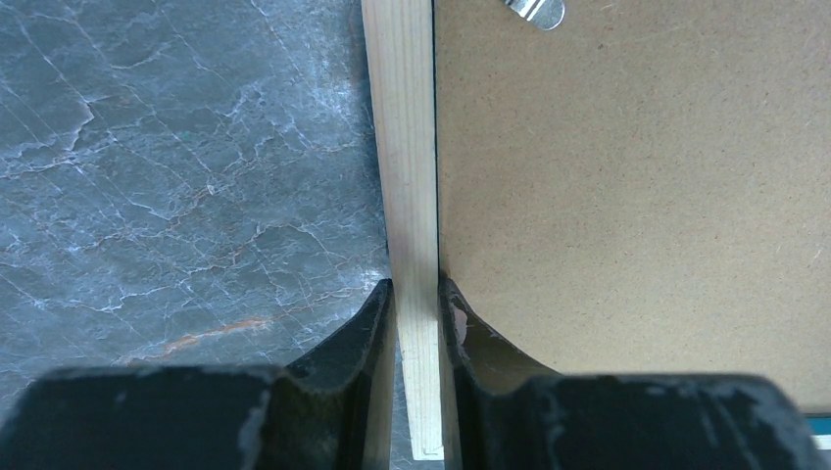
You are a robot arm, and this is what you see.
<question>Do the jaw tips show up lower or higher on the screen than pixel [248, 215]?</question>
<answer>lower</answer>
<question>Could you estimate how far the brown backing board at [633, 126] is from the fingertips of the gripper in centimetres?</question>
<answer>8.6</answer>
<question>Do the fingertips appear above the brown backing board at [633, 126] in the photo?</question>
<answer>no</answer>
